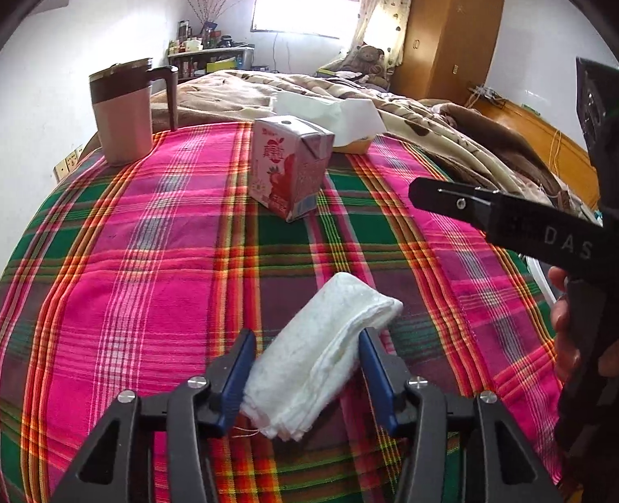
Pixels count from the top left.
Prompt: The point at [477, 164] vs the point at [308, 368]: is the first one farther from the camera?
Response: Yes.

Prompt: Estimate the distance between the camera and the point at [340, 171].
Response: 10.7 inches.

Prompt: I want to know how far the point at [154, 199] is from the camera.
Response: 7.7 inches.

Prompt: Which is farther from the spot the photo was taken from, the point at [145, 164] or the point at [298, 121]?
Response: The point at [145, 164].

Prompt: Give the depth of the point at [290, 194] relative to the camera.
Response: 6.9 inches.

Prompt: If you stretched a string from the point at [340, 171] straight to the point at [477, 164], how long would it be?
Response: 22.5 inches.

